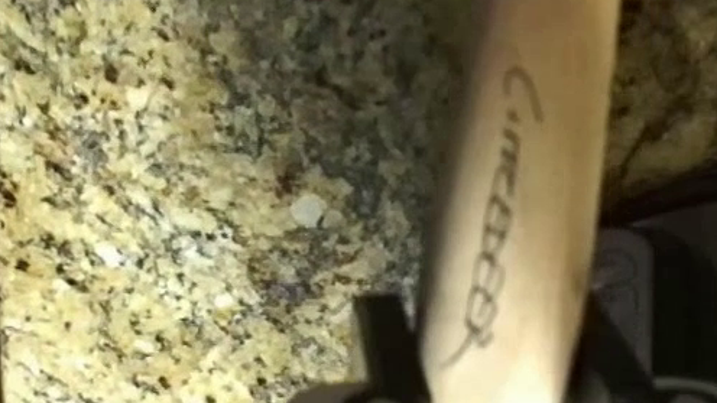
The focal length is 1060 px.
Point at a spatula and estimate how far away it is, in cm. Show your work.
Pixel: (539, 122)
Edge pixels: (463, 110), (606, 135)
Apparent span = √((606 − 463)² + (135 − 110)²) = 145 px
True span ≈ 2.1 cm
Depth = focal length × true span ÷ apparent span = 1060 × 2.1 ÷ 145 = 15.4 cm
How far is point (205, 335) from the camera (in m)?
0.456
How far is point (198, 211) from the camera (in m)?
0.412
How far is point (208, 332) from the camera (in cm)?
45.6
